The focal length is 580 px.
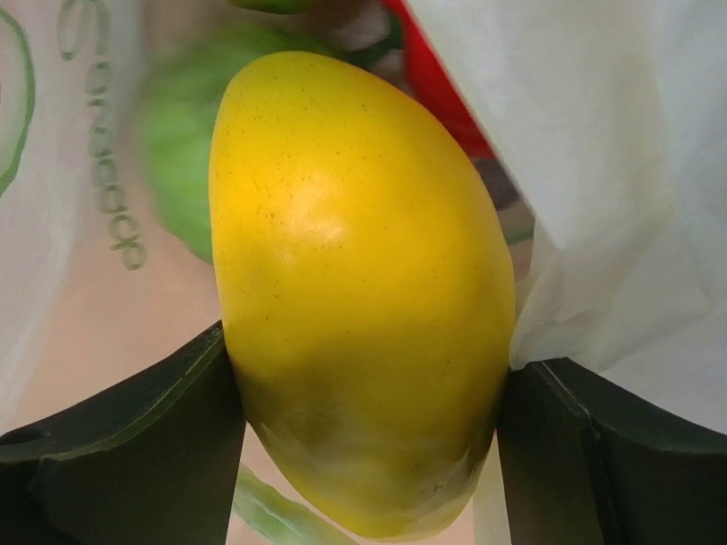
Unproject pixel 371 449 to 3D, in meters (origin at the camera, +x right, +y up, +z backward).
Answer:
(0.002, -0.035, -0.114)

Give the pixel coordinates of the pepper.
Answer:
(427,64)

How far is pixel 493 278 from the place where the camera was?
0.349 feet

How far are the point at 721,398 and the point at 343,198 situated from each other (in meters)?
0.124

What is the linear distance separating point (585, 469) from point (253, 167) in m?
0.071

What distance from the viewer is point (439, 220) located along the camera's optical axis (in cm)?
9.9

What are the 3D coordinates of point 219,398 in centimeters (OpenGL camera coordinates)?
(-2.9, -2.6, -11.8)

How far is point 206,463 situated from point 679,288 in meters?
0.117

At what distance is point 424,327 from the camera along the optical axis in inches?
3.97

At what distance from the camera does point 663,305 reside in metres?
0.142

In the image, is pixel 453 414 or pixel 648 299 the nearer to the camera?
pixel 453 414

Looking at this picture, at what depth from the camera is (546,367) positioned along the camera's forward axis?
10.5 cm

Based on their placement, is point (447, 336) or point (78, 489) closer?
point (78, 489)

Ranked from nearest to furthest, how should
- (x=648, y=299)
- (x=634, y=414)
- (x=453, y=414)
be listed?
(x=634, y=414), (x=453, y=414), (x=648, y=299)

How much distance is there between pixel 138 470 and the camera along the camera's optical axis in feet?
0.260

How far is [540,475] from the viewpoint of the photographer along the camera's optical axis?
0.099 m

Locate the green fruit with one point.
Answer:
(174, 159)

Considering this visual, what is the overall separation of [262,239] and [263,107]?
0.024 meters

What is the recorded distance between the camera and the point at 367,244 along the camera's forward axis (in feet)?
0.320
